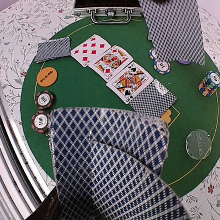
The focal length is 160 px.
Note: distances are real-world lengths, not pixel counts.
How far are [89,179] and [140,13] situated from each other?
1.430 feet

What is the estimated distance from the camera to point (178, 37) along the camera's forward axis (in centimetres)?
13.9

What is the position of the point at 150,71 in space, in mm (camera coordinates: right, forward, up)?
(90, 326, 84)

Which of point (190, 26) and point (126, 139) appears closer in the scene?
point (126, 139)

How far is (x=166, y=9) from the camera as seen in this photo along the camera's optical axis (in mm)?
124

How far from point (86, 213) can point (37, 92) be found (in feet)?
0.95

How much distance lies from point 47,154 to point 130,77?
22.3 centimetres

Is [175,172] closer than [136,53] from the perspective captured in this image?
Yes

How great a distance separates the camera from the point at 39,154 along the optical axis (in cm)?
26.6

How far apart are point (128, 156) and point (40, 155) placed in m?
0.25

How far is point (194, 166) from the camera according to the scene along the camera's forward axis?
263 millimetres

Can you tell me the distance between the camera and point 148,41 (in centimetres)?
35.3

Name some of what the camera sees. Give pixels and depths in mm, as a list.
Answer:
- orange disc [47, 76]: 314 mm
- fanned deck [112, 165]: 66 mm

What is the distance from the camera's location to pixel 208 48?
35.9cm

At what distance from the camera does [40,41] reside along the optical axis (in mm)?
356

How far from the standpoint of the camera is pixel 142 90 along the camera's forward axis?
309 mm

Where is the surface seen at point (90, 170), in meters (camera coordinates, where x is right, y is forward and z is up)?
(-0.009, 0.071, -0.029)

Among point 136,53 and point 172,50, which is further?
point 136,53
